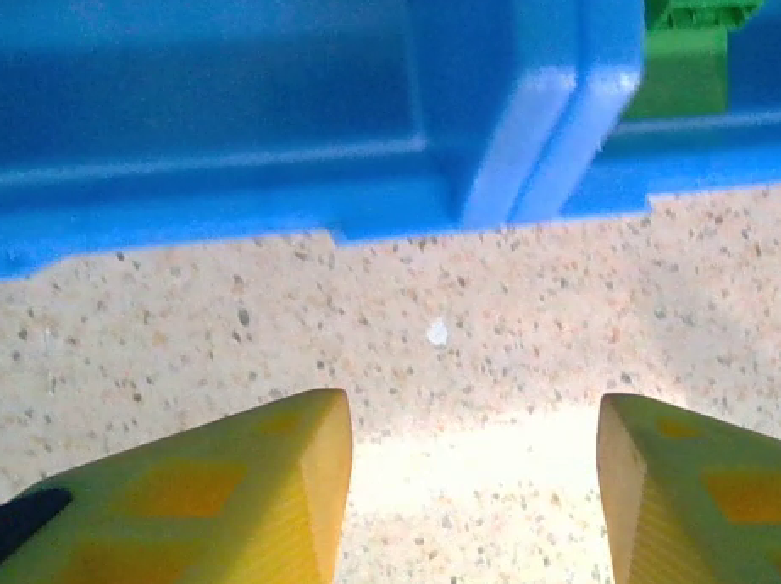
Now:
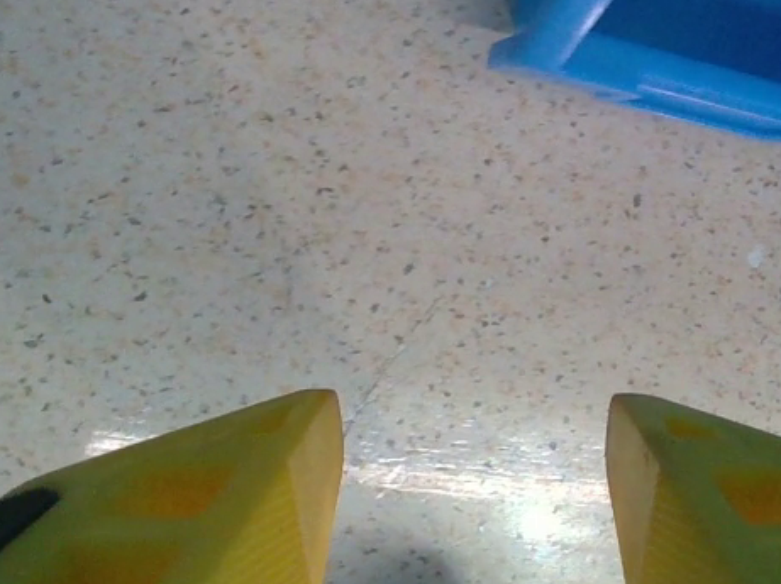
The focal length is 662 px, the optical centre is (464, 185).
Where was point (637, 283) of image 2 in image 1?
hidden
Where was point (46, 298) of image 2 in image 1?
out of view
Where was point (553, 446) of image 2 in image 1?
out of view
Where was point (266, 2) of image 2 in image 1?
out of view
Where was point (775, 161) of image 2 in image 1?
hidden
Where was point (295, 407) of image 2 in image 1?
on the gripper
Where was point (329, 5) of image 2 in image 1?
out of view
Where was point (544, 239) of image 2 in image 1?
[136, 398]
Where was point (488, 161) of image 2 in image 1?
[23, 334]
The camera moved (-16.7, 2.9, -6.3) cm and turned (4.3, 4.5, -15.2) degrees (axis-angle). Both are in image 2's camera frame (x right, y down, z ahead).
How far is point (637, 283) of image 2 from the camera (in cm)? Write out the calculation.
In image 1: hidden, so can't triangulate
Depth: about 26.9 cm
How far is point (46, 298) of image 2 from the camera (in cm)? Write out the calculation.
In image 1: out of view, so can't triangulate
Depth: about 21.4 cm
